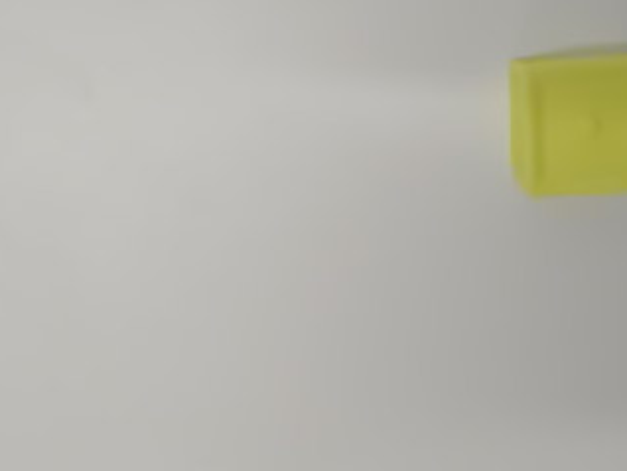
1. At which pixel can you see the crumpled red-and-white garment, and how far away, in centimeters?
I can't see the crumpled red-and-white garment here.
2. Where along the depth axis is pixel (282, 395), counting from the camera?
Depth: 48.7 centimetres.
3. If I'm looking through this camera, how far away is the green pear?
This photo doesn't show any green pear.
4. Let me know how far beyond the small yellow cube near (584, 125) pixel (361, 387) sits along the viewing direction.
Pixel (361, 387) is farther by 8.6 centimetres.
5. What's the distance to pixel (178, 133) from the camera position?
It's 46.6 centimetres away.
